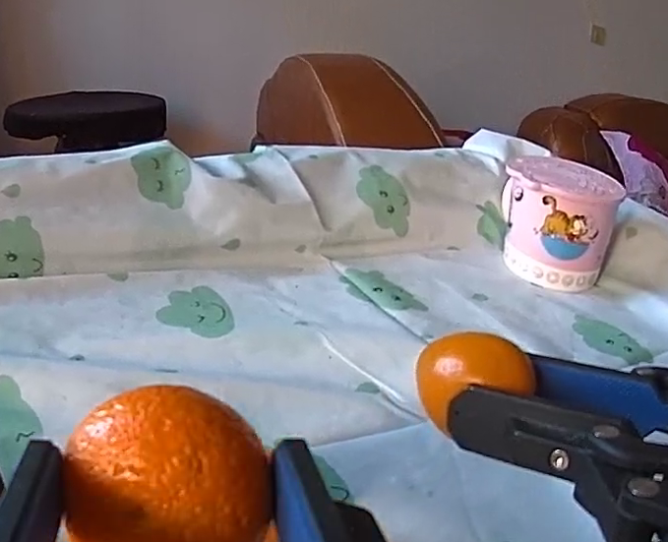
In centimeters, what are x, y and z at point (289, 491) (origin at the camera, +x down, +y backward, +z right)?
(3.9, -10.2, -0.7)

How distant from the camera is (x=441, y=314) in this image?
0.386 m

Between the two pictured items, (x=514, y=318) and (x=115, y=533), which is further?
(x=514, y=318)

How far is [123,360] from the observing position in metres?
0.286

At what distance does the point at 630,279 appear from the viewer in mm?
475

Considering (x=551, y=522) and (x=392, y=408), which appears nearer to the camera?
(x=551, y=522)

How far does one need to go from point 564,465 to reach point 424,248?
0.358 m

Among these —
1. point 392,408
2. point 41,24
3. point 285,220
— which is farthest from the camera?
point 41,24

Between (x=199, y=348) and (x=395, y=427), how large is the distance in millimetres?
111

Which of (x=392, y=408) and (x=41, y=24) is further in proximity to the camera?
(x=41, y=24)

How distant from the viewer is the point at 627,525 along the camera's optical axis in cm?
10.0

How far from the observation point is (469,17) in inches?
97.20

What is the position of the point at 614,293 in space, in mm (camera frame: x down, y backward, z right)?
(15, -466, 238)

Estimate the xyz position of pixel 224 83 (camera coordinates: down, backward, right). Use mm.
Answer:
(-788, -2407, -427)

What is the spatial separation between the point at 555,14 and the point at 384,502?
111.47 inches

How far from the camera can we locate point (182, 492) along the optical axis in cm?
10.0

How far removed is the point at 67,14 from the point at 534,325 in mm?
2396

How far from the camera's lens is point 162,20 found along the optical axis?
2.256 metres

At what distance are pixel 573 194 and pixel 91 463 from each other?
40.5 cm

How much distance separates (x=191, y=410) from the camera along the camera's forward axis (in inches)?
4.33

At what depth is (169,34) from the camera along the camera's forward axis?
228.5 centimetres

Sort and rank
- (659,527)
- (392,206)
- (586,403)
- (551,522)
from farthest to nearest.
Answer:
(392,206) → (551,522) → (586,403) → (659,527)

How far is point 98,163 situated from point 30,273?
0.099 m
